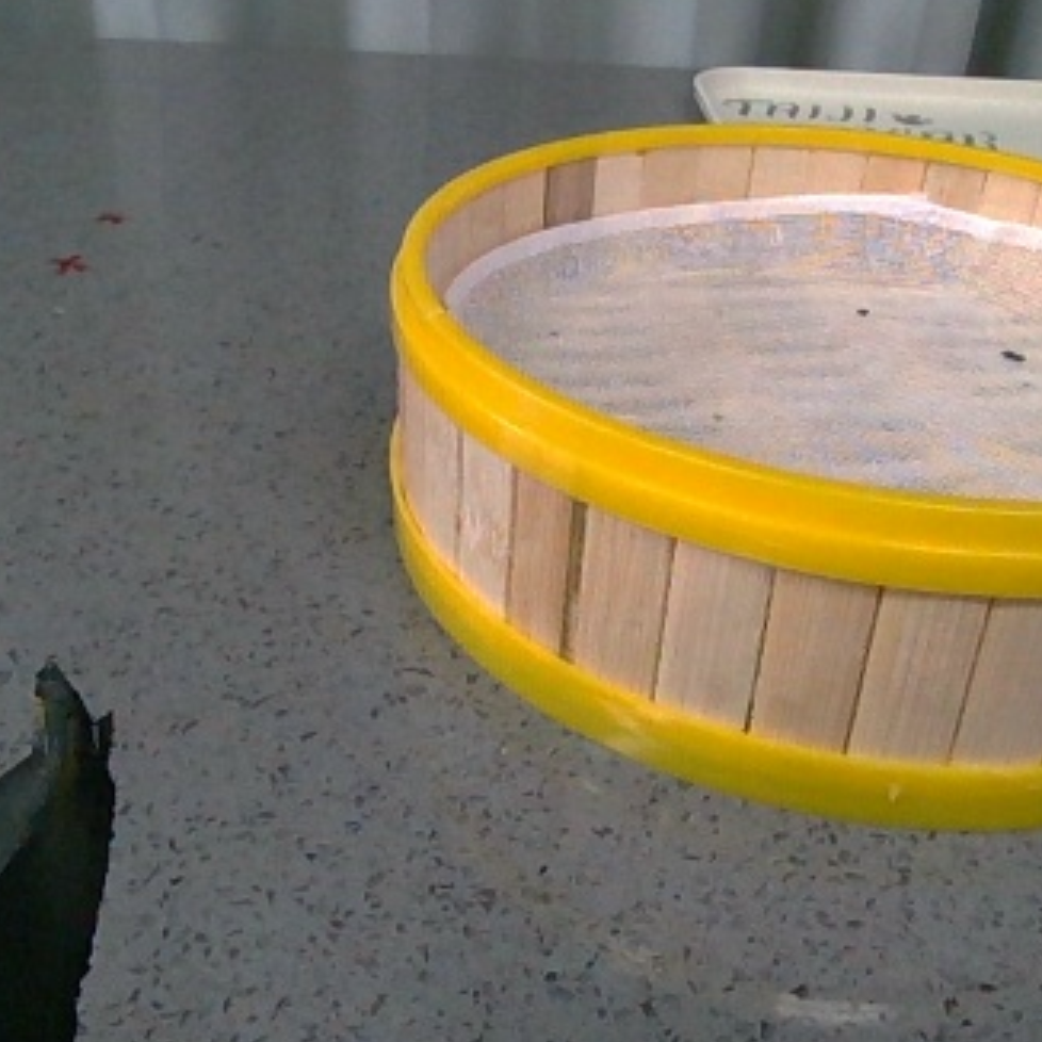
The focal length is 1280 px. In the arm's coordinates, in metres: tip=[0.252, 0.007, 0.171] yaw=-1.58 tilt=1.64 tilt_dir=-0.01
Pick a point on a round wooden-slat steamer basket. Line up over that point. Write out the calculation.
Round wooden-slat steamer basket: pixel (791, 634)
Where the gripper would land: below the picture
Gap right in the picture ≈ 0.039 m
Gap up in the picture ≈ 0.102 m
Picture right, in the arm's axes = (cos(yaw), sin(yaw)) = (cos(-1.58), sin(-1.58)) = (-0.009, -1.000)
Picture up, in the arm's axes = (-sin(yaw), cos(yaw)) = (1.000, -0.009)
Move = gap right × picture right + gap up × picture up = 0.039 × (-0.009, -1.000) + 0.102 × (1.000, -0.009) = (0.102, -0.040) m
Target = tip + move = (0.252, 0.007) + (0.102, -0.040) = (0.354, -0.033) m
Distance to move = √(0.102² + (-0.040)²) = 0.110 m
Lined up before moving (within 0.02 m)? 0.110 ≥ 0.02, so no
